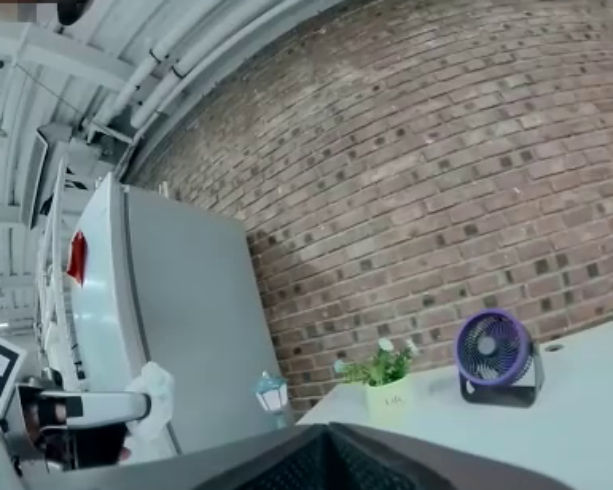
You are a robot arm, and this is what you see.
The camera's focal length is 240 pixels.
The depth at pixel column 483, row 349 is 35.2 cm.
Measured in 3D, the distance from pixel column 311, row 223 to pixel column 161, row 283 is 56.1 cm.
Comparing pixel column 311, row 223 and pixel column 161, row 283, the smaller distance from the camera belongs to pixel column 161, row 283.
Given pixel column 209, row 277 and pixel column 303, row 136, the farther one from the lens is pixel column 303, row 136.
From the look of it, pixel column 301, row 139 is 102.0 cm from the camera.
The depth of pixel column 330, row 458 is 7.7 cm.
Going straight from pixel column 301, row 139 to pixel column 209, row 277 covers 67.3 cm.
